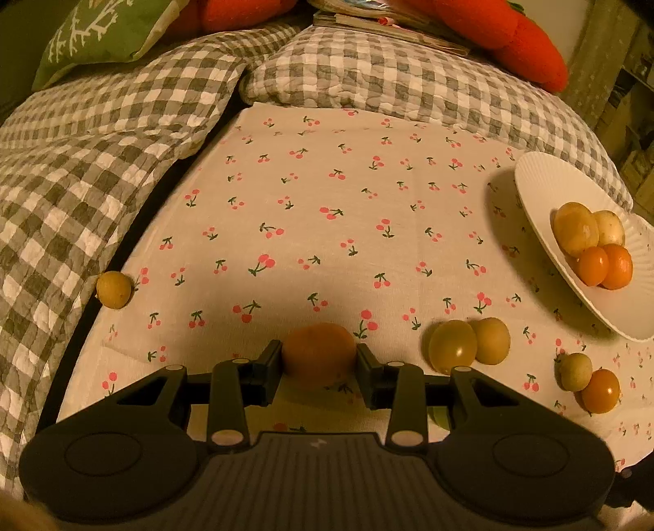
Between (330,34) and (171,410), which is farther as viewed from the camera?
(330,34)

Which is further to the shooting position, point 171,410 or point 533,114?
point 533,114

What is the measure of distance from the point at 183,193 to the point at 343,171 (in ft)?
0.452

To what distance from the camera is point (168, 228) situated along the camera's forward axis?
0.695 ft

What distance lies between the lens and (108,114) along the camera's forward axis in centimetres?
24.6

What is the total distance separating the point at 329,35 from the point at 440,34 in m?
0.246

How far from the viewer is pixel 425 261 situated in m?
0.206

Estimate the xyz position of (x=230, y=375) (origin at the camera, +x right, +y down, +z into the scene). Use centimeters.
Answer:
(-2.8, 3.1, 9.1)

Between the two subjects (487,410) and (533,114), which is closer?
(487,410)

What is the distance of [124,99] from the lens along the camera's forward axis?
9.51 inches

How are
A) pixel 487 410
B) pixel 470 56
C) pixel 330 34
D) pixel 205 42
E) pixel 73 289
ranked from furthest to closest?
1. pixel 470 56
2. pixel 330 34
3. pixel 205 42
4. pixel 73 289
5. pixel 487 410

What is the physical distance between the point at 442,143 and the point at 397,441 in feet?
0.995

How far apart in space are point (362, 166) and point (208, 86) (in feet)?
0.570

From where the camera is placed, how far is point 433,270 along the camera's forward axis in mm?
203

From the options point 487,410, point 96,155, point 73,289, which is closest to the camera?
point 487,410

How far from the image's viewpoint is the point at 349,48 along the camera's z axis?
280 mm

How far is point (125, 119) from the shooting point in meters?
0.244

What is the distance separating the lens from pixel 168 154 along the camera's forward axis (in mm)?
203

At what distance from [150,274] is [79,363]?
83mm

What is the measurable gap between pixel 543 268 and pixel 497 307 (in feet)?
0.249

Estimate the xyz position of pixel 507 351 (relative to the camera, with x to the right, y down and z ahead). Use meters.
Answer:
(0.116, 0.044, 0.157)

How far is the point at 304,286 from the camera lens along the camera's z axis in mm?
192

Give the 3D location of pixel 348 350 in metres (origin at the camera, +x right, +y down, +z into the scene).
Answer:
(0.014, 0.032, 0.135)
